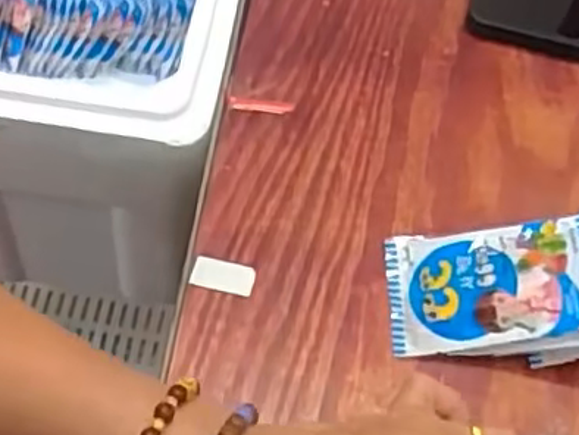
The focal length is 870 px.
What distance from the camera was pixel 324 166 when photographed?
0.51 m

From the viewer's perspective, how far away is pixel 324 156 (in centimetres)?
51.0

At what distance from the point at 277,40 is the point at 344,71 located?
0.158 ft

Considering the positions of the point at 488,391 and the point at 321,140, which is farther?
the point at 321,140

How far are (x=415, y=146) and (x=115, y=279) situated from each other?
9.85 inches

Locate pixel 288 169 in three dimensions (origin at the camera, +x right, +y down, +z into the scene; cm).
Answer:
(-0.1, -2.8, 50.3)

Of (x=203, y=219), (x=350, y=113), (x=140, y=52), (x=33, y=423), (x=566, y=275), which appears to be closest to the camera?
(x=33, y=423)

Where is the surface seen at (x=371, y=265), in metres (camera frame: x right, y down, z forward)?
(0.043, 0.025, 0.466)

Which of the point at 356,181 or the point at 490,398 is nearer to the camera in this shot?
the point at 490,398

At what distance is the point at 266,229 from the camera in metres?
0.47

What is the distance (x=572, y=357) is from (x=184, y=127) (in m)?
0.24

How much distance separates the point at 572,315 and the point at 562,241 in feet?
0.13

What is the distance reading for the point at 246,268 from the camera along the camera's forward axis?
0.46 m

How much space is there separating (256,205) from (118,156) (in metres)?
0.09

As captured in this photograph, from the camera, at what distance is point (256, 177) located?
1.628ft

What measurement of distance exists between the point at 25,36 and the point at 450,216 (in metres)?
0.43

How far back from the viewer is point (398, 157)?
514mm

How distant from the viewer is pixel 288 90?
53.3 cm

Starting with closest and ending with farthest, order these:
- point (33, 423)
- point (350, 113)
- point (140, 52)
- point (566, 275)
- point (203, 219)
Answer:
1. point (33, 423)
2. point (566, 275)
3. point (203, 219)
4. point (350, 113)
5. point (140, 52)

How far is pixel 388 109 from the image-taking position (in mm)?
530

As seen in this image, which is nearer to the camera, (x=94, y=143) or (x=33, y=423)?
(x=33, y=423)

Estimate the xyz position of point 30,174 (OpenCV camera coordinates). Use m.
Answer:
(-0.165, -0.028, 0.541)

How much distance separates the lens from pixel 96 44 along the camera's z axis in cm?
74.3
